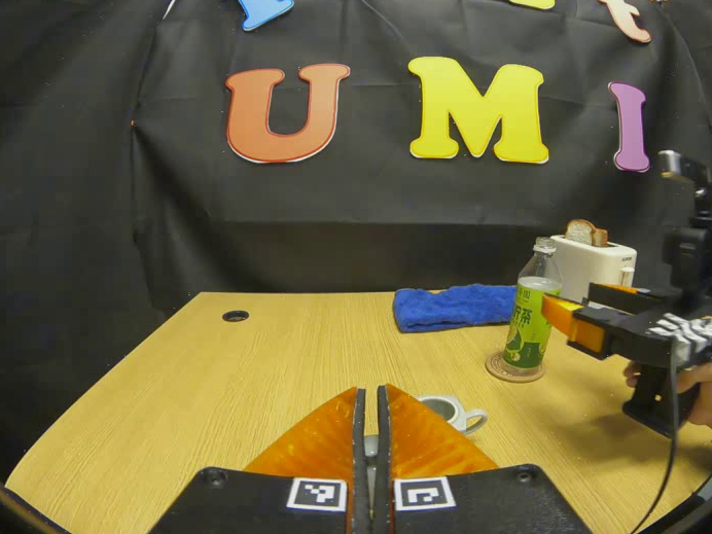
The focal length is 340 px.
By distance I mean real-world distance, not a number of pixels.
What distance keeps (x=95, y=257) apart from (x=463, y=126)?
922mm

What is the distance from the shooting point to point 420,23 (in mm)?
613

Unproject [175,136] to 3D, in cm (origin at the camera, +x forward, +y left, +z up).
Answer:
(67.0, 45.3, 36.5)

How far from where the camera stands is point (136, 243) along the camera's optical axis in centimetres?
70.1

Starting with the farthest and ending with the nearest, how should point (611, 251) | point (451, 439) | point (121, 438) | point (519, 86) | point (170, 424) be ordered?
1. point (519, 86)
2. point (611, 251)
3. point (170, 424)
4. point (121, 438)
5. point (451, 439)

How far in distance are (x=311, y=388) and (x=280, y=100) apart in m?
0.707

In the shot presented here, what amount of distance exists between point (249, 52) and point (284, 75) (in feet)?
0.473

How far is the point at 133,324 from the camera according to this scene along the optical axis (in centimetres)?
69.1

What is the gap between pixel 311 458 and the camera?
0.086m

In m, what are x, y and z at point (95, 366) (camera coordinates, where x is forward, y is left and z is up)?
(0.566, 0.625, -0.274)

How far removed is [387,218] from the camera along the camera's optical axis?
0.716 meters

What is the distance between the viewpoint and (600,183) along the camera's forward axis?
2.114ft

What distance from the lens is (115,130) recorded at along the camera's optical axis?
58.3 cm

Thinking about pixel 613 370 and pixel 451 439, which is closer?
pixel 451 439

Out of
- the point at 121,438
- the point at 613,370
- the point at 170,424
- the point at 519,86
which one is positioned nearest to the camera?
the point at 121,438

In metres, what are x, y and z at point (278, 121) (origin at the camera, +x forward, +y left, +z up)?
(0.692, 0.186, 0.387)

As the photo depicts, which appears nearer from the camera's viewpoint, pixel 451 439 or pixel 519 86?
pixel 451 439

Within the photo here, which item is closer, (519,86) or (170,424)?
(170,424)

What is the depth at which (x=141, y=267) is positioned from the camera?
0.720m

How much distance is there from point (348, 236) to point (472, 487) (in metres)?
0.684

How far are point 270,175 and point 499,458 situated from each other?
0.729 meters

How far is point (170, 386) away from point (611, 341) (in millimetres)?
481

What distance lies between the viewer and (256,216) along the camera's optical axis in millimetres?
725
